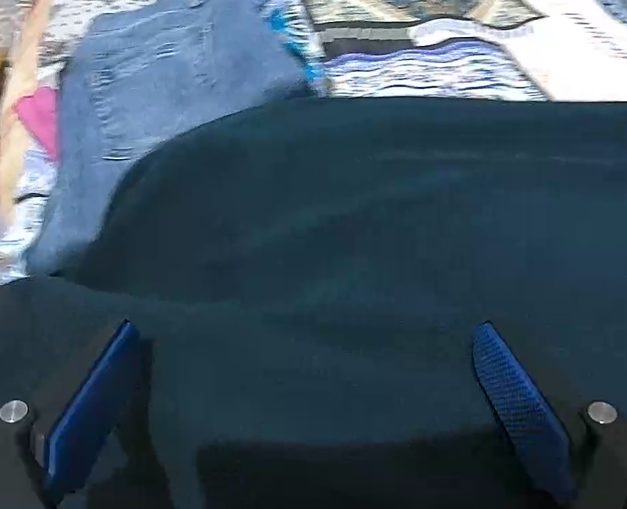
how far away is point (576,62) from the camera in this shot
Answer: 0.278 metres
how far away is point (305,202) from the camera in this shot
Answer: 0.173 metres
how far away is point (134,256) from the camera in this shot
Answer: 0.189 metres
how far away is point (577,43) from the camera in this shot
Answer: 0.287 metres
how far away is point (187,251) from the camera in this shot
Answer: 0.179 metres
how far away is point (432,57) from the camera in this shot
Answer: 0.293 metres
